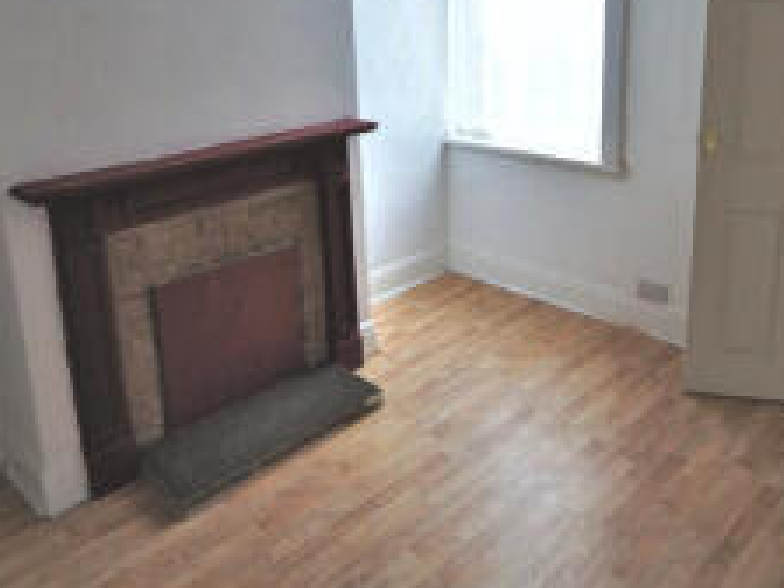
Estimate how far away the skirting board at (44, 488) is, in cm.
237.5
